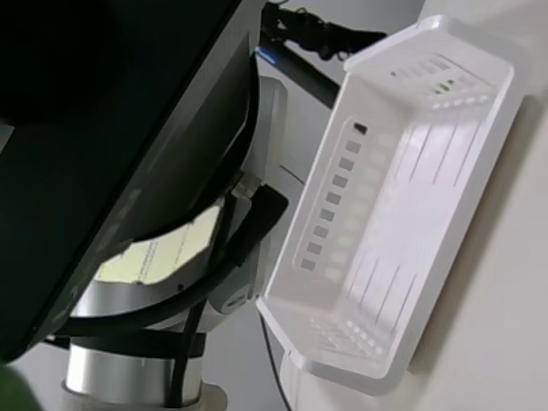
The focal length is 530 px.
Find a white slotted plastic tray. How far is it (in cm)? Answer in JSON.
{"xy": [409, 143], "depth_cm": 70.4}
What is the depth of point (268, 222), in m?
0.176
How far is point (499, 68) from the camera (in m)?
0.497
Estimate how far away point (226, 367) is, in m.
2.467
